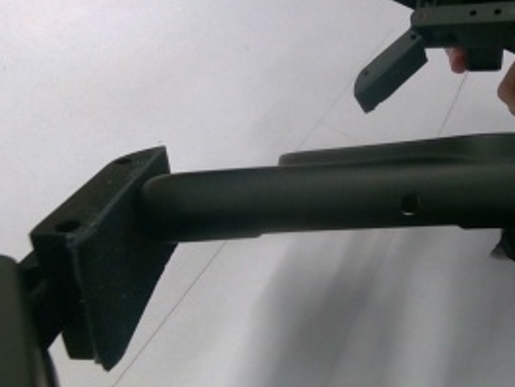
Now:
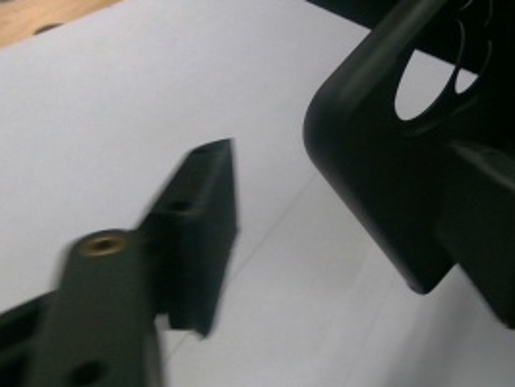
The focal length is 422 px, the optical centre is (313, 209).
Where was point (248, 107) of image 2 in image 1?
[229, 71]
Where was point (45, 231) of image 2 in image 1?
[7, 209]
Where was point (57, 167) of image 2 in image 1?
[18, 138]
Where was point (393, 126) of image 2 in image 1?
moved
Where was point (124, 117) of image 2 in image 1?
[93, 82]
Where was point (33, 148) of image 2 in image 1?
out of view
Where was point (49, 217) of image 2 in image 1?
[11, 194]
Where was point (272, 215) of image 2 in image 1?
hidden
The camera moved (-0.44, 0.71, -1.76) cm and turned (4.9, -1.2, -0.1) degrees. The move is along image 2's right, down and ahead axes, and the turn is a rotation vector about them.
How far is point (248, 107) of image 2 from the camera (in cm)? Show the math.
Match in image 1: (229, 71)
Lens distortion: small
Without the rotation = (229, 71) rotated by (-4.9, 1.2, 0.1) degrees = (240, 110)
Shift in x = 240 - 248 = -8 px, too small to triangulate
Estimated depth ≈ 38.8 cm
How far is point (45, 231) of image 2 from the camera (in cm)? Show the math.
Match in image 1: (7, 209)
Lens distortion: small
Without the rotation = (7, 209) rotated by (-4.9, 1.2, 0.1) degrees = (19, 244)
Shift in x = 19 - 45 = -26 px
Pixels from centre = 19 - 313 = -294 px
Depth = (focal length · move right - pixels from centre · move ahead) / shift = (422 · (-0.44) - (-294) · (-1.76)) / (-26) = (-185.68 - 517.44) / (-26) = -703.12 / (-26) = 27.0 cm
